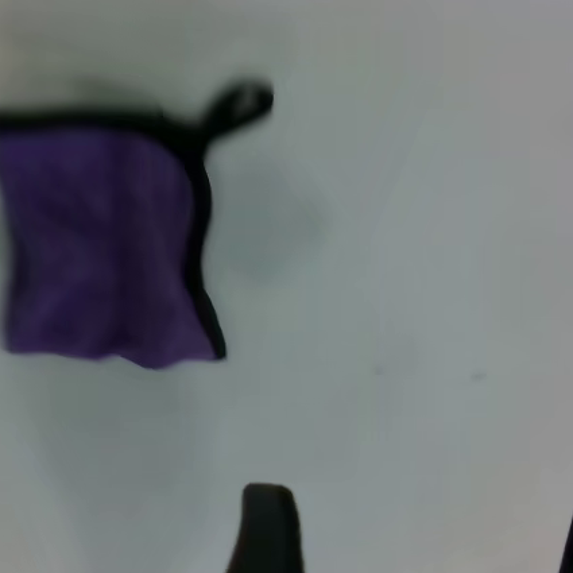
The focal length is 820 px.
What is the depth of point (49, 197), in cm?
38.1
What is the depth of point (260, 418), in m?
0.444
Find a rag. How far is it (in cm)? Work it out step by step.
Pixel: (105, 244)
Edge pixels: (131, 111), (148, 367)
Size in the image = √((148 - 131)² + (367 - 111)²) = 257 px
Actual size ≈ 12.5 cm
Distance = focal length × actual size / size in the image = 820 × 12.5 / 257 = 39.9 cm
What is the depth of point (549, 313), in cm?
46.6
